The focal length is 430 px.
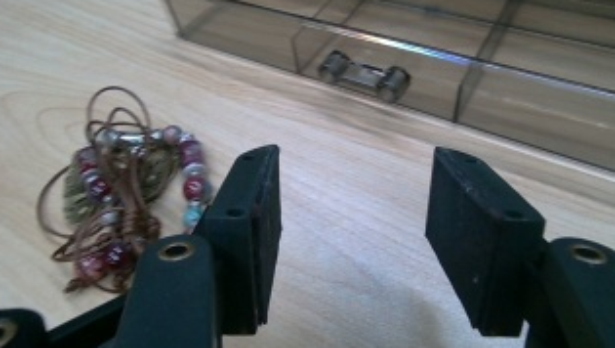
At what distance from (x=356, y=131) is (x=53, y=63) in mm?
169

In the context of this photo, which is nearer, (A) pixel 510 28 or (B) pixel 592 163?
(B) pixel 592 163

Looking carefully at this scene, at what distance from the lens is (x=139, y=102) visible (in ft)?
0.633

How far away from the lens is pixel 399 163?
0.151 metres

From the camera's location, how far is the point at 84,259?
0.446 ft

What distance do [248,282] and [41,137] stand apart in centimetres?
15.8

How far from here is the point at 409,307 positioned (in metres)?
0.118

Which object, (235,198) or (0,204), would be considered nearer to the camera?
(235,198)

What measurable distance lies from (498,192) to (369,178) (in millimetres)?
72

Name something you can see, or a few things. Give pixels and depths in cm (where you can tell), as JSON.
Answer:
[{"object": "silver clasp", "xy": [364, 75], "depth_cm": 15.9}, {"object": "beaded cord", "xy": [118, 188]}]

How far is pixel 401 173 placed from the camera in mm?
148

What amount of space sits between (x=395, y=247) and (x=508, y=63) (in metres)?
0.102

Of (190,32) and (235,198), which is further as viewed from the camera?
(190,32)

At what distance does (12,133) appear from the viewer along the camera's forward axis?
19.2cm

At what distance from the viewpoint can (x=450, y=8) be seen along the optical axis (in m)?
0.207

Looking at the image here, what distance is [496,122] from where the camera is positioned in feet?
0.512

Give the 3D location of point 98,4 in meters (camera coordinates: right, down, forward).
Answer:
(-0.127, -0.103, 0.259)

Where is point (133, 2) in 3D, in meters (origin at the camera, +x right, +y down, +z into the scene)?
(-0.104, -0.103, 0.255)
